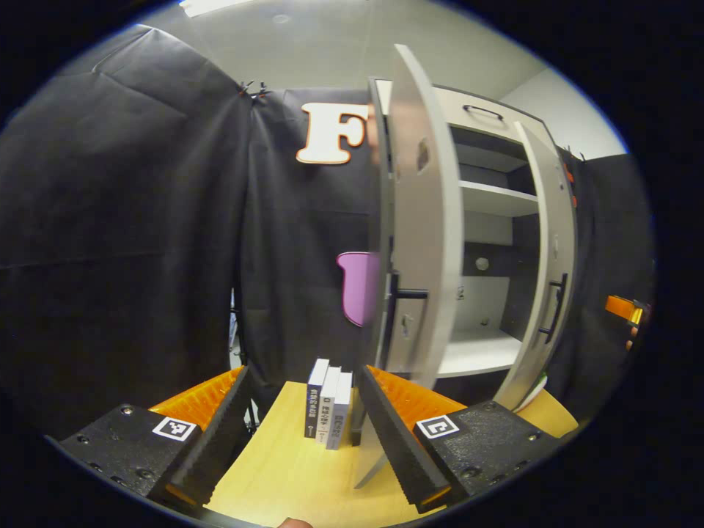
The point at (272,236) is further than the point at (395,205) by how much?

roughly 342 mm

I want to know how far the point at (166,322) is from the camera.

roughly 350 mm

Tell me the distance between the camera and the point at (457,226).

roughly 155 mm

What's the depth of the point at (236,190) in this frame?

roughly 601 mm

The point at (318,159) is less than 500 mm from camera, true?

no

